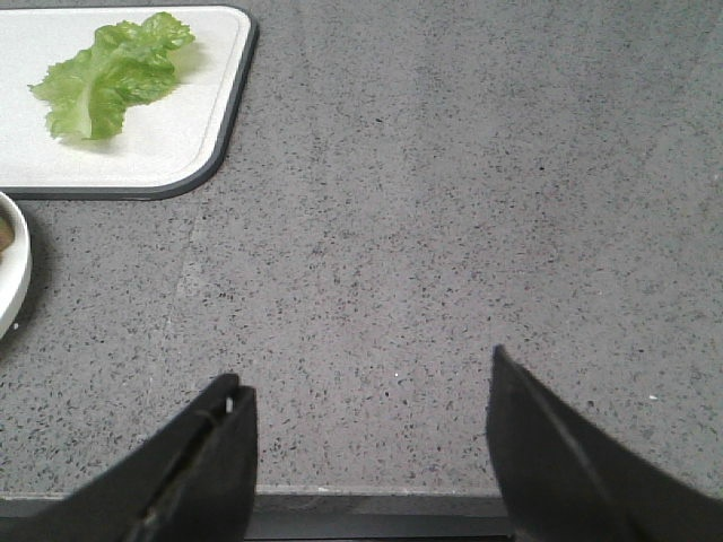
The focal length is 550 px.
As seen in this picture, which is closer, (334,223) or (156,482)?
(156,482)

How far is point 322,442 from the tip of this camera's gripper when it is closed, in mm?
175

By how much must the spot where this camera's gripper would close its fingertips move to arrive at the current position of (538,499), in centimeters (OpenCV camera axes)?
(2.5, 0.6, -2.8)

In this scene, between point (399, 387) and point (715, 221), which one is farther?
point (715, 221)

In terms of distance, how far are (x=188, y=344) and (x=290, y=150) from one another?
0.17 metres

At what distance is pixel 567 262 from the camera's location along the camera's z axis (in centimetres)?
33.9

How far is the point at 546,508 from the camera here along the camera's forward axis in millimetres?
85

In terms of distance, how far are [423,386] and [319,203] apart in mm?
147

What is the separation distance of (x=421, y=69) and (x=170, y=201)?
232 millimetres

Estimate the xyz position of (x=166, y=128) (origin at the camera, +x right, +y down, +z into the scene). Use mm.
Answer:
(-145, -98, 423)

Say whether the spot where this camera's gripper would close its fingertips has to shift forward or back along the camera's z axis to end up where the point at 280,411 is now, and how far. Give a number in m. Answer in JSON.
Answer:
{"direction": "forward", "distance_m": 0.173}

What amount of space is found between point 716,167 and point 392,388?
0.907 feet

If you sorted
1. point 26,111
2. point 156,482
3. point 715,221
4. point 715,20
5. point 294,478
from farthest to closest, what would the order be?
1. point 715,20
2. point 26,111
3. point 715,221
4. point 294,478
5. point 156,482

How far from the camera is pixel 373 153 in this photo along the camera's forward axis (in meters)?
0.41

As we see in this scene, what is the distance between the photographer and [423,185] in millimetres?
383

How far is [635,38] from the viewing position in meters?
0.48

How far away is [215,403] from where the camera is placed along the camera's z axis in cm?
9.7

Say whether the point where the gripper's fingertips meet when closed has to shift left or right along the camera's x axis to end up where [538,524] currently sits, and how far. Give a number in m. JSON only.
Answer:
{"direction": "right", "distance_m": 0.026}

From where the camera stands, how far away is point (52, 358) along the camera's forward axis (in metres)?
0.31

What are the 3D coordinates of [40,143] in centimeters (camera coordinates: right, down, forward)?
(-23.7, -8.5, 41.9)

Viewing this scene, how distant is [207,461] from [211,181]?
331 millimetres

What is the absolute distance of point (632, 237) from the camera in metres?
0.35

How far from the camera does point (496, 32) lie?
494 mm

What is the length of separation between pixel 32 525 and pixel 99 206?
0.35m

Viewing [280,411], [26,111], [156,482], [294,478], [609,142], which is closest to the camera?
[156,482]

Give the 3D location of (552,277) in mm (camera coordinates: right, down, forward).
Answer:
(116, 12, 333)

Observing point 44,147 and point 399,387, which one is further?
point 44,147
